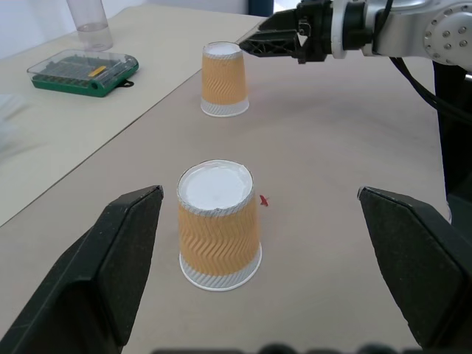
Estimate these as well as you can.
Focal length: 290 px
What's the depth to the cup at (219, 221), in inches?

The camera is 7.1 inches from the cup at (219, 221).

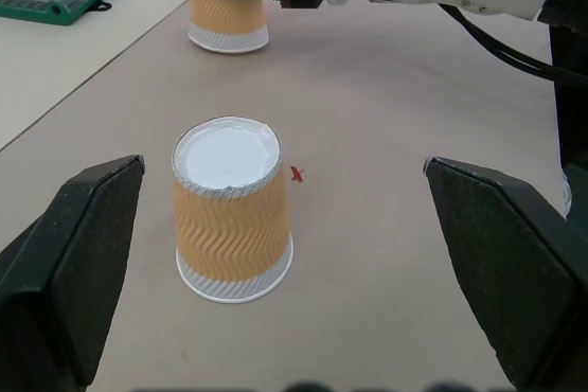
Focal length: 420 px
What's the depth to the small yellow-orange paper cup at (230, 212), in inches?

The camera is 7.3 inches from the small yellow-orange paper cup at (230, 212).

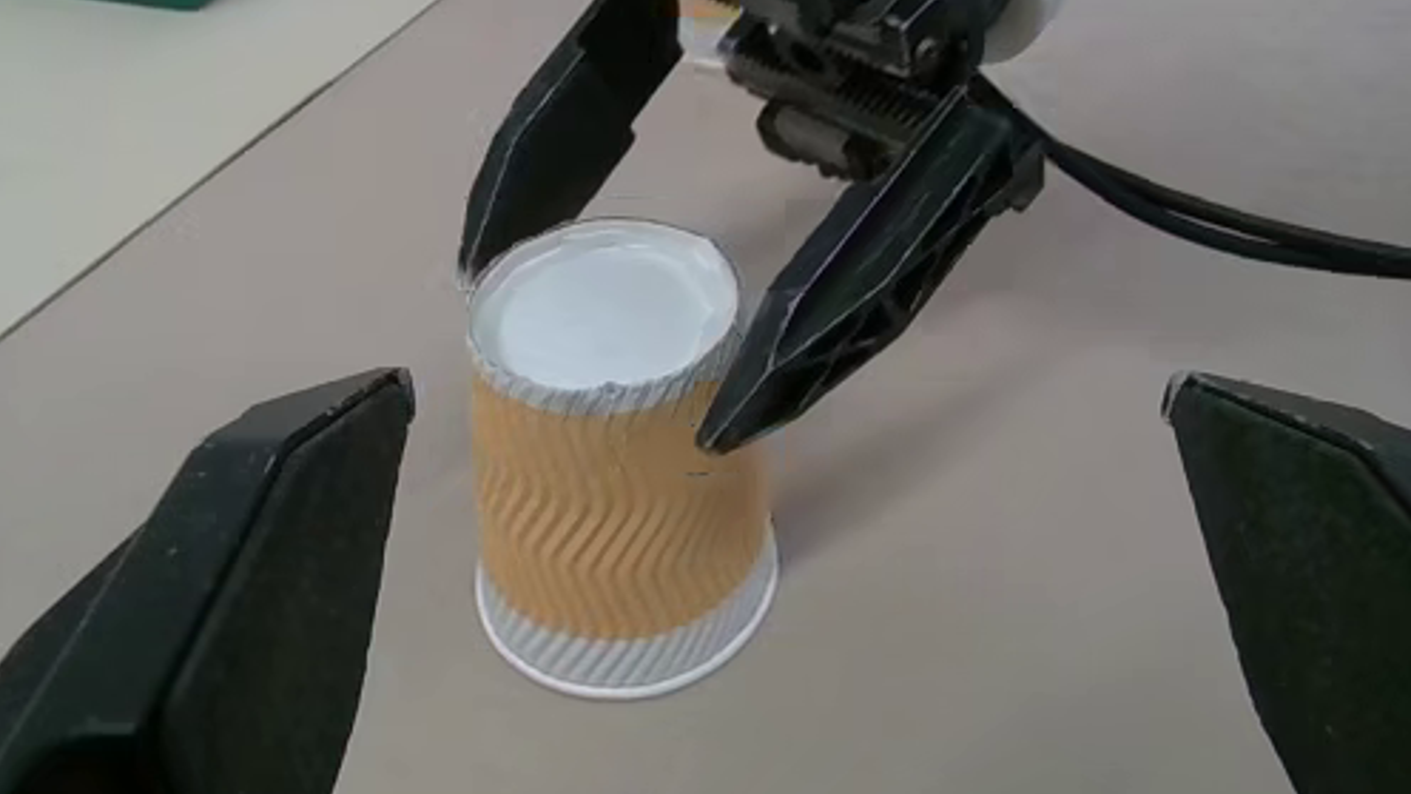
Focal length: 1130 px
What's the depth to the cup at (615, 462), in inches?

The camera is 7.6 inches from the cup at (615, 462).

